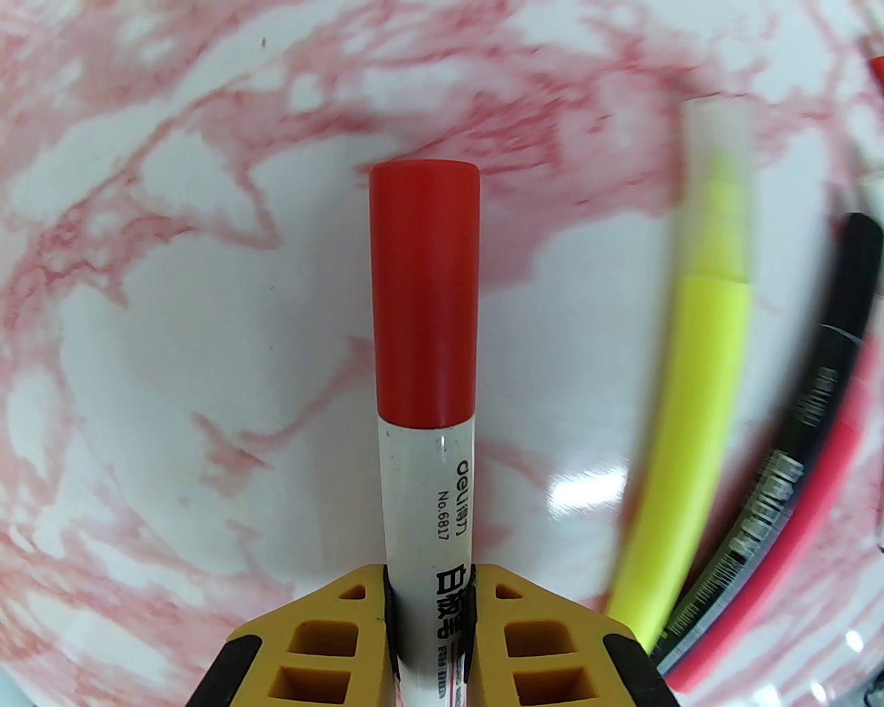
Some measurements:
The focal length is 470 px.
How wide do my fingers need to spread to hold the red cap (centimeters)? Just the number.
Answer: 1.5
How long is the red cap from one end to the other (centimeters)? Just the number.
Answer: 3.7
